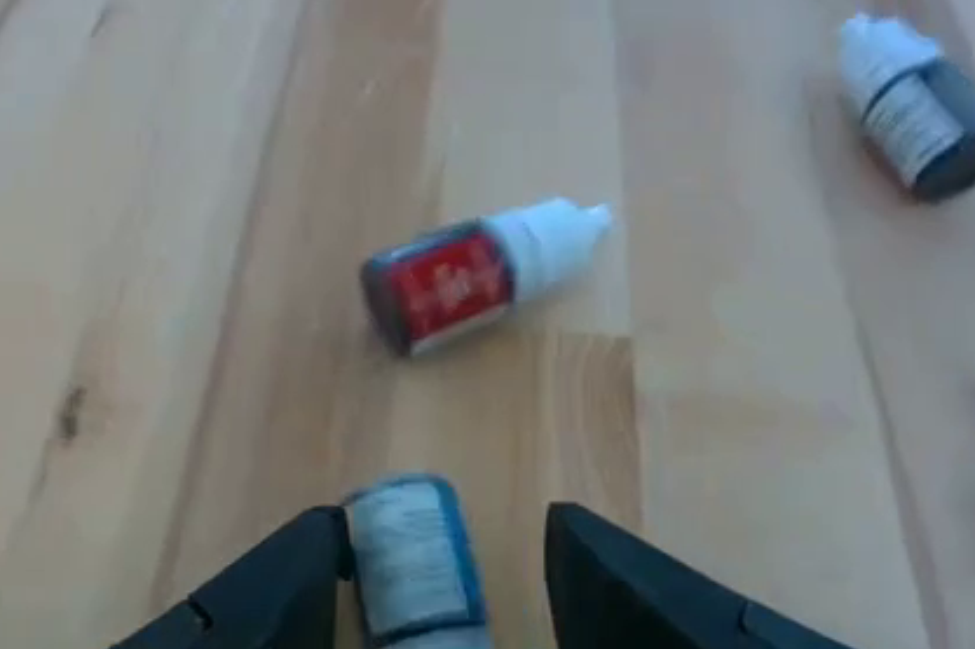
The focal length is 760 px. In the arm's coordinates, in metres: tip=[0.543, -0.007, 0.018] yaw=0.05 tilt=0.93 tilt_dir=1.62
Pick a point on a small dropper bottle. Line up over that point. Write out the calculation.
Small dropper bottle: pixel (416, 596)
Spot straight below the gripper: (447, 542)
Error right in the image ≈ -0.005 m
Error up in the image ≈ -0.009 m
Image right, in the arm's axes = (cos(yaw), sin(yaw)) = (cos(0.05), sin(0.05)) = (0.999, 0.050)
Image up, in the arm's axes = (-sin(yaw), cos(yaw)) = (-0.050, 0.999)
Move = error right · image right + error up · image up = -0.005 · (0.999, 0.050) + (-0.009) · (-0.050, 0.999) = (-0.005, -0.009) m
New position = tip + move = (0.543, -0.007) + (-0.005, -0.009) = (0.538, -0.016) m
Distance to move = √((-0.005)² + (-0.009)²) = 0.010 m
Lined up already (within 0.02 m)? 0.010 < 0.02, so yes
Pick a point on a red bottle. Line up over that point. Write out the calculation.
Red bottle: pixel (472, 272)
Spot straight below the gripper: (447, 542)
Error right in the image ≈ 0.006 m
Error up in the image ≈ 0.049 m
Image right, in the arm's axes = (cos(yaw), sin(yaw)) = (cos(0.05), sin(0.05)) = (0.999, 0.050)
Image up, in the arm's axes = (-sin(yaw), cos(yaw)) = (-0.050, 0.999)
Move = error right · image right + error up · image up = 0.006 · (0.999, 0.050) + 0.049 · (-0.050, 0.999) = (0.004, 0.049) m
New position = tip + move = (0.543, -0.007) + (0.004, 0.049) = (0.547, 0.042) m
Distance to move = √(0.004² + 0.049²) = 0.049 m
Lined up already (within 0.02 m)? 0.049 ≥ 0.02, so no
